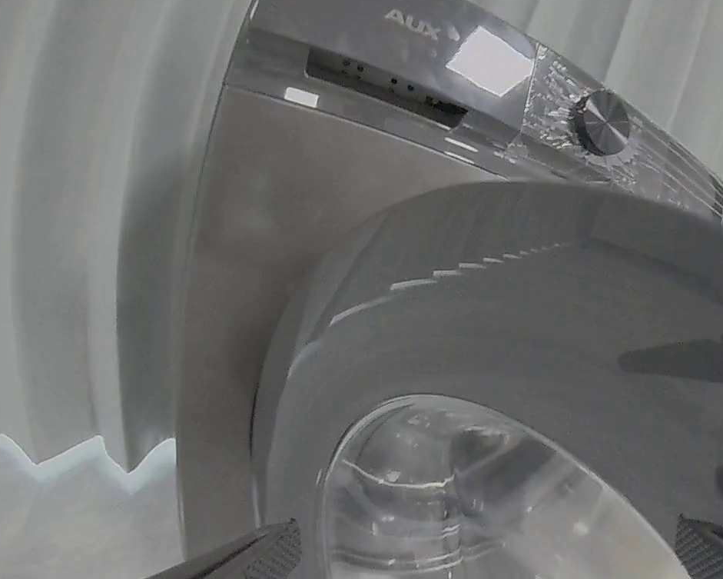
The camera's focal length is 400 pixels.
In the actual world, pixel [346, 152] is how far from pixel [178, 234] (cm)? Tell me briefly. Somewhere around 53.1 centimeters.
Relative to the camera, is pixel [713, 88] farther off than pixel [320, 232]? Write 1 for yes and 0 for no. 1
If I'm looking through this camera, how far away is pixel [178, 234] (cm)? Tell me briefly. Its depth is about 71.6 centimeters.
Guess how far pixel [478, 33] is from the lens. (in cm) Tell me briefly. Maybe 27.3 centimeters.
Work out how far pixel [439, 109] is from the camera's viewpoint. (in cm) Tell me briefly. The camera is 28.4 centimeters from pixel [439, 109].
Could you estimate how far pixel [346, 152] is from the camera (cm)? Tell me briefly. That's 28.8 centimeters.
